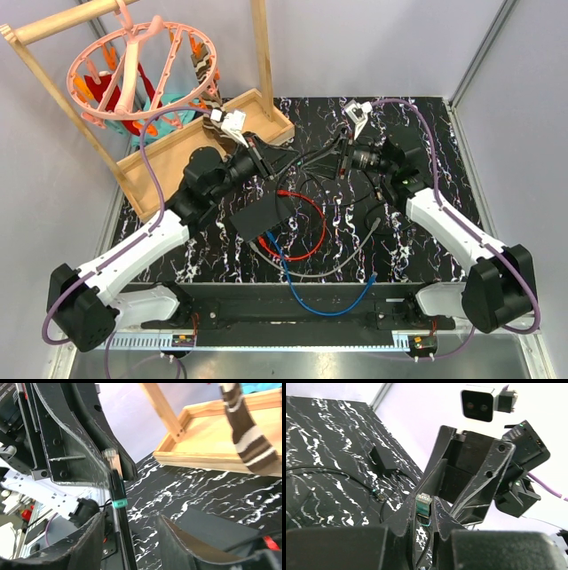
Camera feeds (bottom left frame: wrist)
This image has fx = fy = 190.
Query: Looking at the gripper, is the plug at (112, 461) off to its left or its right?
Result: left
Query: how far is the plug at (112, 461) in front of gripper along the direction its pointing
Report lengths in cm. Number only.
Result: 2.8
